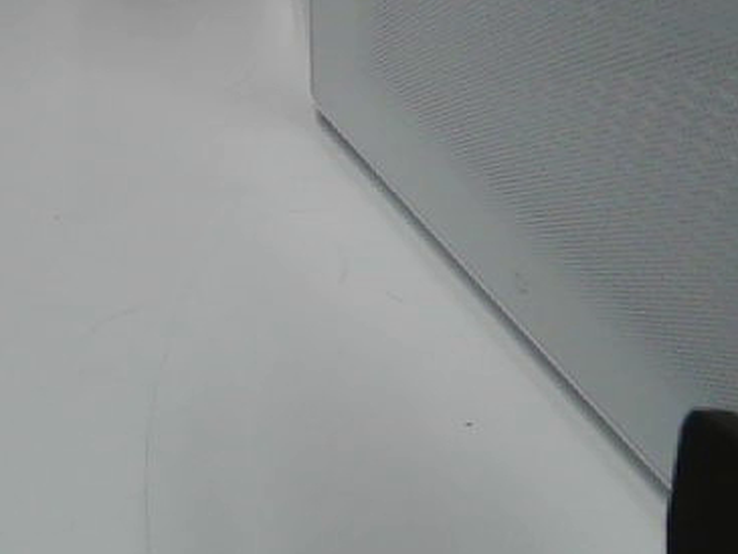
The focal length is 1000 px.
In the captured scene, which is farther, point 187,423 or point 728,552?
point 187,423

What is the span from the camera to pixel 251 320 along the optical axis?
465 mm

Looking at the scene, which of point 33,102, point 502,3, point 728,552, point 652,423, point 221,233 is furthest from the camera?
point 33,102

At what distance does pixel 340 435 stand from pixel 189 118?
0.733 ft

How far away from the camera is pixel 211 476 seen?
412 millimetres

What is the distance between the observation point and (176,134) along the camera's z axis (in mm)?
548

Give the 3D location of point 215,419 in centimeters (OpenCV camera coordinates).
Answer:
(-6.7, 6.2, 43.0)

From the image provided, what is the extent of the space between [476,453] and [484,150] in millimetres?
127

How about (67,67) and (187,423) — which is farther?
(67,67)

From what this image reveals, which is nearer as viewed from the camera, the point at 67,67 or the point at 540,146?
the point at 540,146

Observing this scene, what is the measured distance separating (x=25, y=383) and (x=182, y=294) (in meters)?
0.08

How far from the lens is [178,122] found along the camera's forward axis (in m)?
0.55

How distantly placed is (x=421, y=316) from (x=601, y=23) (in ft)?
0.59

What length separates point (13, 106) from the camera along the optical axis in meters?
0.56

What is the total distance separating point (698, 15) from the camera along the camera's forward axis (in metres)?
0.29

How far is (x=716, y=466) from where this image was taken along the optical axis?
114 mm

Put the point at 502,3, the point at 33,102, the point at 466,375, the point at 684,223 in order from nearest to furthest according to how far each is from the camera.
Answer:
1. the point at 684,223
2. the point at 502,3
3. the point at 466,375
4. the point at 33,102

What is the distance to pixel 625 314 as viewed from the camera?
0.38m

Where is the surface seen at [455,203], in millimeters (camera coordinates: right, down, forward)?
(40, -34, 462)

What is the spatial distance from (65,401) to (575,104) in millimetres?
248

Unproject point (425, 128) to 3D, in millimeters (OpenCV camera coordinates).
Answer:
(25, -67, 455)

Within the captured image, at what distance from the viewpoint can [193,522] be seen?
0.40 metres

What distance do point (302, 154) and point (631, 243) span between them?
22.6cm
